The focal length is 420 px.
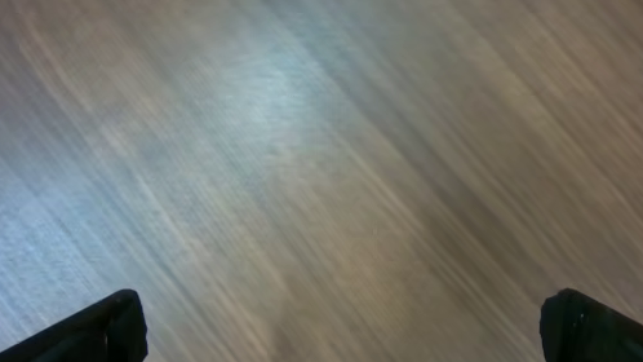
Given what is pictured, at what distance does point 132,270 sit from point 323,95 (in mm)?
130

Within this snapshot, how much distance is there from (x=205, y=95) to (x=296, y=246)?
89 mm

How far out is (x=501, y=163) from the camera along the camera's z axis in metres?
0.206

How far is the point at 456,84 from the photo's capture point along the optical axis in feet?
0.681

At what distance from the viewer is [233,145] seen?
0.214 meters

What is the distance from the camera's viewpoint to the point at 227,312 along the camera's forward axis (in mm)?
214

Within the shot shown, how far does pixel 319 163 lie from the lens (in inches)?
8.32

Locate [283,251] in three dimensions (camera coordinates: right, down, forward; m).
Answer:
(-0.019, 0.035, 0.212)

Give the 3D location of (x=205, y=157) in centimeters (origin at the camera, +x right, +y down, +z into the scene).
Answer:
(-5.8, -1.2, 21.5)

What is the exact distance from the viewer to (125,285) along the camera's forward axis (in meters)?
0.217

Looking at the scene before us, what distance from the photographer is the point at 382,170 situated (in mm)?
210

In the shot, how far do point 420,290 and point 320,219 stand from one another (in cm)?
6.1

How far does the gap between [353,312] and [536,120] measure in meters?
0.134

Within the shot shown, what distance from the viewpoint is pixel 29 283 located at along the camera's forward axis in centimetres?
22.0

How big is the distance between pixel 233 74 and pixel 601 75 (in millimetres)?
189

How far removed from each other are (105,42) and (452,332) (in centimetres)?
22.9

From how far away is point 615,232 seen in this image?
20.2 centimetres

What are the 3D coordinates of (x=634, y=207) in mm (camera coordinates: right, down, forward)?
(159, 14, 201)
